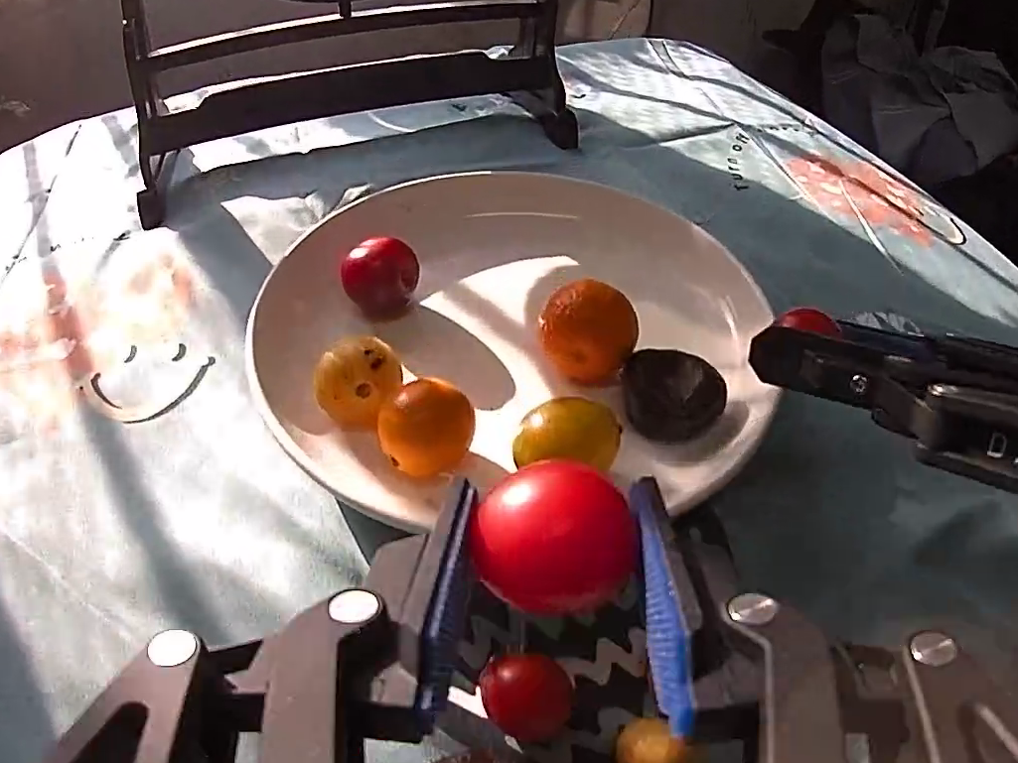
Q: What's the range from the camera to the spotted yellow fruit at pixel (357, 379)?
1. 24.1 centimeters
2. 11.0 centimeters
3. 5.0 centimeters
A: 1
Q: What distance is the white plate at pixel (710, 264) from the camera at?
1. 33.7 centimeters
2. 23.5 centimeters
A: 1
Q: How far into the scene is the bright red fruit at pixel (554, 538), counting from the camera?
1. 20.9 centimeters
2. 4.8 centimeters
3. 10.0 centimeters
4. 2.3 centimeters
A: 3
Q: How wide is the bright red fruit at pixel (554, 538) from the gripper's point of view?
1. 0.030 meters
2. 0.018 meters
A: 1
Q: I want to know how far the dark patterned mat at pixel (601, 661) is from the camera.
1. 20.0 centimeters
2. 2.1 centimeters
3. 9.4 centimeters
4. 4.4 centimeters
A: 1
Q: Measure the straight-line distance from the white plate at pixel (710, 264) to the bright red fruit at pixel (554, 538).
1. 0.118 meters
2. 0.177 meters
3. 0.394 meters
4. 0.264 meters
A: 4
